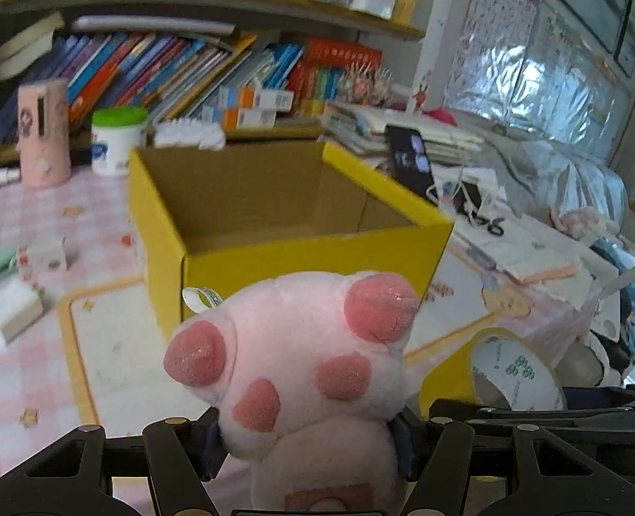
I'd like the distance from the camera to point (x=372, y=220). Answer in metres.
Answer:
About 0.433 metres.
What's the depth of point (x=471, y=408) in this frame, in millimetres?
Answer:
About 172 millimetres.
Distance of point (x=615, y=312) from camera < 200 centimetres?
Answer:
Yes.
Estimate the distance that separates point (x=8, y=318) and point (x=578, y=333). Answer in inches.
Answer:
About 34.7 inches.
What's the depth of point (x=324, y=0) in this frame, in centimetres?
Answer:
About 67.8 centimetres.
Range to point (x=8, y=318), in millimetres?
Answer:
About 262 millimetres.
